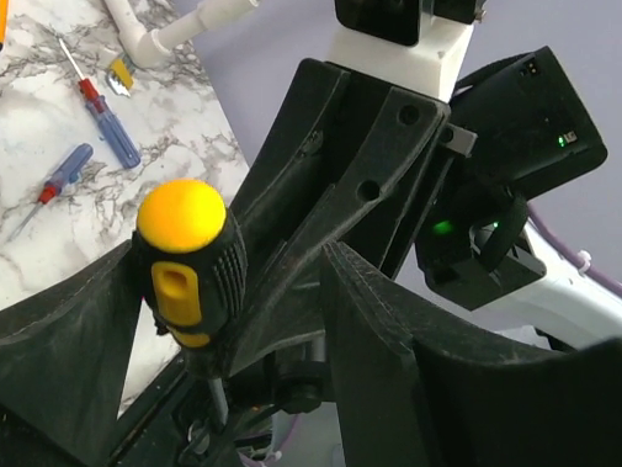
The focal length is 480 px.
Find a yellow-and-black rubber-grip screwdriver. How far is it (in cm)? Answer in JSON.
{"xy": [187, 243], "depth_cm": 11.1}
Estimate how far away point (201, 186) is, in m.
0.118
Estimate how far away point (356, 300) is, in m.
0.098
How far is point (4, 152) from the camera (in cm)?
40.2
